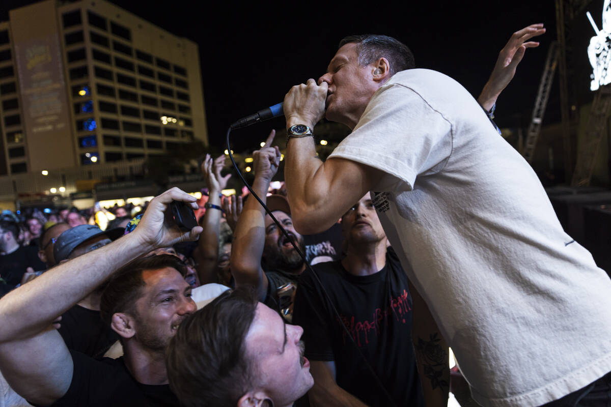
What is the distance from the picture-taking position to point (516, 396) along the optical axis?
3.62ft

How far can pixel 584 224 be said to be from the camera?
4.62m

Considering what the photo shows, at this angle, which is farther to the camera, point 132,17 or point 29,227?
point 132,17

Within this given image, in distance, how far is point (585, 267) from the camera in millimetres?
1169

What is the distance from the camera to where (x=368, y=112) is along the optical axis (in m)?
1.18

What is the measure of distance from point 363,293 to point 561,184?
1541cm

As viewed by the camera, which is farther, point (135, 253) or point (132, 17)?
point (132, 17)

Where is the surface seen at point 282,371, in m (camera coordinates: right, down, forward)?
(-0.08, 0.59, 1.31)

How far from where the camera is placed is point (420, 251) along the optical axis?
48.9 inches

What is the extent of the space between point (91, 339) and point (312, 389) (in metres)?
1.52

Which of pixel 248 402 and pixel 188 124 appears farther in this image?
pixel 188 124

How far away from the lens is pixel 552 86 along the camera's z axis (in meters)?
15.3

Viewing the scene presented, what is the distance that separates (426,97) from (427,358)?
51.2 inches

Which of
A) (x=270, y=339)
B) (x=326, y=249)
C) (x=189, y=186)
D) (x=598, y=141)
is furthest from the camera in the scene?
(x=189, y=186)

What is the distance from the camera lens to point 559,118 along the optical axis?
56.2 feet

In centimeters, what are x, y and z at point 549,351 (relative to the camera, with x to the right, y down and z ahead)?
(71, 43, 110)

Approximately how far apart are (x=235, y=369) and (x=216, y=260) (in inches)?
93.8

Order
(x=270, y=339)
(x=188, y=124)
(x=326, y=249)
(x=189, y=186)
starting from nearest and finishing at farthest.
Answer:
1. (x=270, y=339)
2. (x=326, y=249)
3. (x=189, y=186)
4. (x=188, y=124)

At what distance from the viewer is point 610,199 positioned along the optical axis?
15.0 feet

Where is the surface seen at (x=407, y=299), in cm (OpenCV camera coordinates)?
(64, 60, 236)

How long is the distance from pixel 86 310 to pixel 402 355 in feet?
6.99

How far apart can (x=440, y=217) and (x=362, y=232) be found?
4.15ft

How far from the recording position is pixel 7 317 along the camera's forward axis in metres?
1.37
